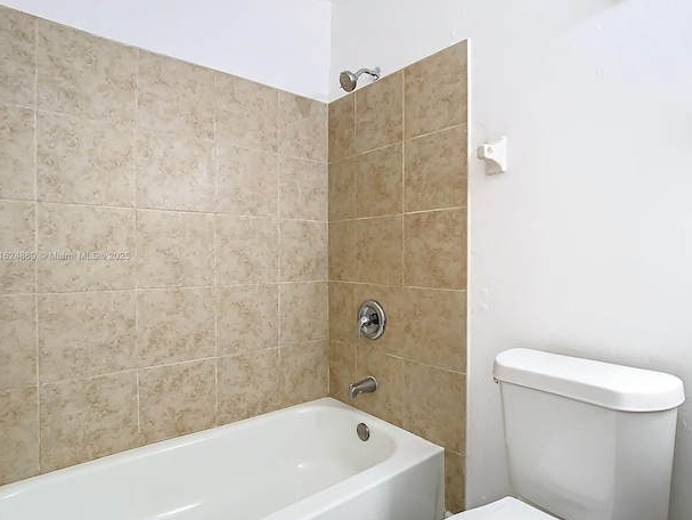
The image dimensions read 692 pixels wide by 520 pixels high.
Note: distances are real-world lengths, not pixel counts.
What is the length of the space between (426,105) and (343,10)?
0.78 meters

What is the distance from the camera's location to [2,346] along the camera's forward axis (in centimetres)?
127

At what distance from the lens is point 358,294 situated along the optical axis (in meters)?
1.83

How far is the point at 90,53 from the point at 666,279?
1.86 meters

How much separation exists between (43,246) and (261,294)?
793 millimetres

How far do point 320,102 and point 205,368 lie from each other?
1321 mm

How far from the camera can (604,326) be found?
109cm

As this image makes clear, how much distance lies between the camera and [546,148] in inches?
47.1

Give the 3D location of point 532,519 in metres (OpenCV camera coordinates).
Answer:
(0.43, 0.60, 0.95)

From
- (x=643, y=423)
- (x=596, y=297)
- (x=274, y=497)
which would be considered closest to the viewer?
(x=643, y=423)

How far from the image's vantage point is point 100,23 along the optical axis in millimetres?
1409

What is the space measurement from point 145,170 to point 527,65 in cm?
134

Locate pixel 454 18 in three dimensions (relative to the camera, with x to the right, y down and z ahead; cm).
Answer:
(38, -86, 144)

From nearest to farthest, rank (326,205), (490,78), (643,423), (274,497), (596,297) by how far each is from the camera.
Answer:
(643,423) < (596,297) < (490,78) < (274,497) < (326,205)

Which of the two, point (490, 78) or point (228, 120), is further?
point (228, 120)

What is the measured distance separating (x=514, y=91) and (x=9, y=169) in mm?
1590

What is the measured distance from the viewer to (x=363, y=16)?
5.92ft

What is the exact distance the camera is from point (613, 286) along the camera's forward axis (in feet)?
3.52

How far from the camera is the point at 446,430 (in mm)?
1472

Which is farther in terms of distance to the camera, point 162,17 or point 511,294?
point 162,17

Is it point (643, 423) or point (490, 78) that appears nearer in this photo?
point (643, 423)

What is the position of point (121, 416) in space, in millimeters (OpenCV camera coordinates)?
(-808, 564, 1477)

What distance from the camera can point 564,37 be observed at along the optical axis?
45.3 inches
